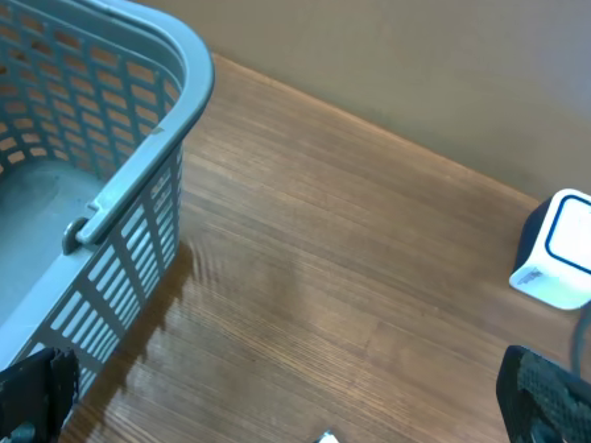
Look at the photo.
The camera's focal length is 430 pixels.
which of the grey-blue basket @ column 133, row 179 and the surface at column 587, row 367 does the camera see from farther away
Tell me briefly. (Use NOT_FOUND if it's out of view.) The surface at column 587, row 367 lies farther out.
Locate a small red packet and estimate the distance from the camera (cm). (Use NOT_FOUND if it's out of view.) NOT_FOUND
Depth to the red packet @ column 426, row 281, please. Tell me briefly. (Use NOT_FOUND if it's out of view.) NOT_FOUND
